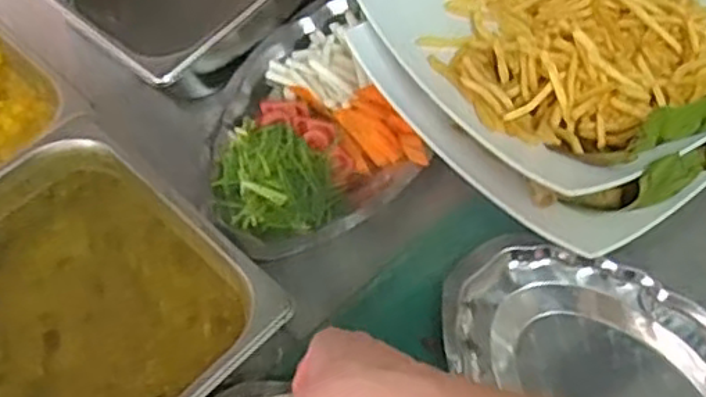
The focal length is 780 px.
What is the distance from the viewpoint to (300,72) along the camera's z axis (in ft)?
3.10

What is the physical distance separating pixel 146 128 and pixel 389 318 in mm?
415

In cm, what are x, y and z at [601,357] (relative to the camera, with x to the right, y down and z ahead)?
(23.9, 15.5, 72.5)

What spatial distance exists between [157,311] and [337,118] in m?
0.28

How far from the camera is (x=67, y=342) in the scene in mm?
820

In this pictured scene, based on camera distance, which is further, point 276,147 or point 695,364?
point 276,147

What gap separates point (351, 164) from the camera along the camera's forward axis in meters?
0.89

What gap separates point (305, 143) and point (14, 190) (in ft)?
1.01

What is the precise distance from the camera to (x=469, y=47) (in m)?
0.80

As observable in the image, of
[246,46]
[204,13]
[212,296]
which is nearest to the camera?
[212,296]

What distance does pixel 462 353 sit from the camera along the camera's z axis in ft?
2.30

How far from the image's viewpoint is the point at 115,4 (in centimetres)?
117.9

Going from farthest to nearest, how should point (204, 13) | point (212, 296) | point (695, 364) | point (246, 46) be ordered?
point (204, 13)
point (246, 46)
point (212, 296)
point (695, 364)

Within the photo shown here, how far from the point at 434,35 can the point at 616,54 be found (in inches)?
7.58

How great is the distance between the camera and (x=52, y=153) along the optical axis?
880 mm

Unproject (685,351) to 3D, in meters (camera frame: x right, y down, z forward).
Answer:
(0.311, 0.145, 0.689)

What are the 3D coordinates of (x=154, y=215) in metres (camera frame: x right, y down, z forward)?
(-0.202, 0.018, 0.884)

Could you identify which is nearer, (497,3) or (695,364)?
(695,364)

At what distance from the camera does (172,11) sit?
1.22 m

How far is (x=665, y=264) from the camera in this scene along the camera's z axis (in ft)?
2.62

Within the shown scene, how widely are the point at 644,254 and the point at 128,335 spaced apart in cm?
52.9

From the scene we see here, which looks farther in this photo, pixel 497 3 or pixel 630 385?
pixel 497 3

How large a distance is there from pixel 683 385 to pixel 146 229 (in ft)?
1.86
